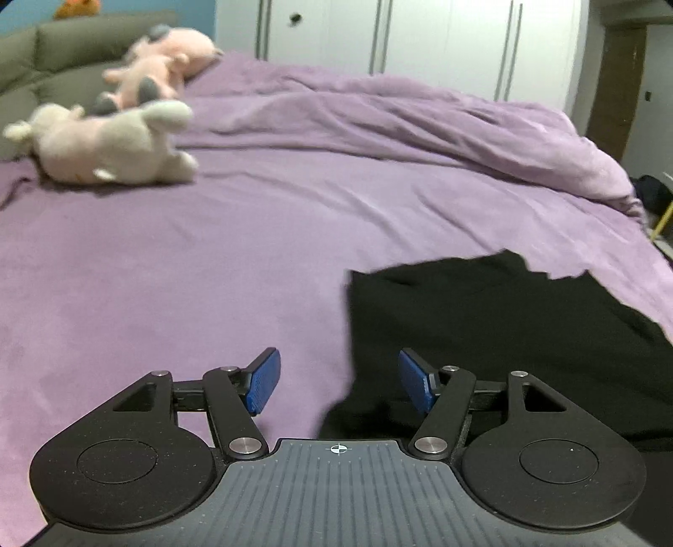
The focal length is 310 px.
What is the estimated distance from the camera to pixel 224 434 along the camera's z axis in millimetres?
65

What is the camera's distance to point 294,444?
6.2cm

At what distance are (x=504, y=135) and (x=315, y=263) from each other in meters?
0.600

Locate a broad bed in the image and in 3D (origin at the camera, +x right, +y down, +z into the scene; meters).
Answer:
[210,295], at (-0.117, 0.014, 0.275)

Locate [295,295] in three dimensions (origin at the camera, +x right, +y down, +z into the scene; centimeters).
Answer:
(-3.9, 1.4, 28.8)

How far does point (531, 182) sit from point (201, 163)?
74.1 centimetres

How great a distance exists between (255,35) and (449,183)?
1.949 metres

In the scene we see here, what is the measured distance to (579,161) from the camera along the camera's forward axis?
593 millimetres

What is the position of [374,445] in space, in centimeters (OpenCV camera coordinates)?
(0.8, 3.6, 6.2)

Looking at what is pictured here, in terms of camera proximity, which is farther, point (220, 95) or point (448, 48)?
point (448, 48)

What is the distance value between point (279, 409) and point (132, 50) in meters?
1.167

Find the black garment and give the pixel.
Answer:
(505,337)

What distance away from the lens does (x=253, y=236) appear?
1.174ft

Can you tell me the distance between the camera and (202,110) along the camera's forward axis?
0.647 metres

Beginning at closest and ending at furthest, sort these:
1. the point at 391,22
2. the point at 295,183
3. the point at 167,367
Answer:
the point at 167,367 → the point at 295,183 → the point at 391,22

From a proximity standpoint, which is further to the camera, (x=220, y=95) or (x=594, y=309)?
(x=220, y=95)

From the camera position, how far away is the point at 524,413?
0.067m

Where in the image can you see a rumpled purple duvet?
[421,122]

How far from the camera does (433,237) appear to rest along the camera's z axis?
0.387 m

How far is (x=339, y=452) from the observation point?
0.197 ft
